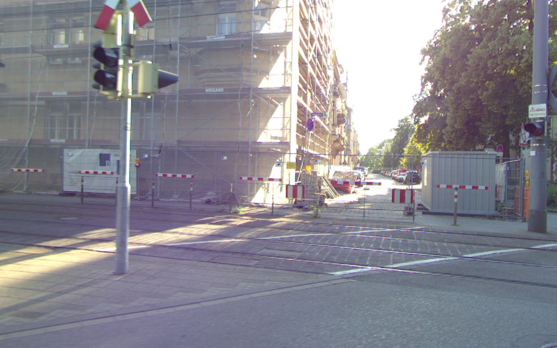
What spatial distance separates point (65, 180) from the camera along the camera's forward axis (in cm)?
1711

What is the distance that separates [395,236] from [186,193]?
10028 millimetres

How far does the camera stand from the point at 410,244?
26.4 feet

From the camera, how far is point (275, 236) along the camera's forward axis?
850 cm

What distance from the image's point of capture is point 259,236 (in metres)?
8.67

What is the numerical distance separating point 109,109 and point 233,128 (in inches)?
238

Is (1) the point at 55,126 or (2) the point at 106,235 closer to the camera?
(2) the point at 106,235

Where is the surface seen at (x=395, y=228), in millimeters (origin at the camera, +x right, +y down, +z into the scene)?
(2762, 1251, 10157)

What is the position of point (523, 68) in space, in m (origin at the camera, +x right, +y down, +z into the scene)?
(14.39, -6.01, 25.34)

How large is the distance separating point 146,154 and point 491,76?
22.5 m

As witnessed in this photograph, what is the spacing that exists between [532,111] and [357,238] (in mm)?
6422

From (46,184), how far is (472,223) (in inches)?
705

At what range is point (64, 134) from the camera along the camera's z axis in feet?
64.8

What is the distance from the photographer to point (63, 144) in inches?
777

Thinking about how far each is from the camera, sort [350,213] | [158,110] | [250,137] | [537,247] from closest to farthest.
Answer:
1. [537,247]
2. [350,213]
3. [250,137]
4. [158,110]

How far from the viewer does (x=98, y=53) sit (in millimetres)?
5123

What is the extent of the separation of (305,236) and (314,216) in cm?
392

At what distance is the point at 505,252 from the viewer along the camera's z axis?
304 inches

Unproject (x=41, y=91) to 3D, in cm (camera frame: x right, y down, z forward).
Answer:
(-1045, -347, 1790)

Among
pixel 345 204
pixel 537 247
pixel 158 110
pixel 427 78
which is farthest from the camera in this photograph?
pixel 427 78

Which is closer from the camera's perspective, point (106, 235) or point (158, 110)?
point (106, 235)

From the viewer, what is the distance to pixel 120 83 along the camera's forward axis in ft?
17.7

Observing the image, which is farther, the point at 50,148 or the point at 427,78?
the point at 427,78
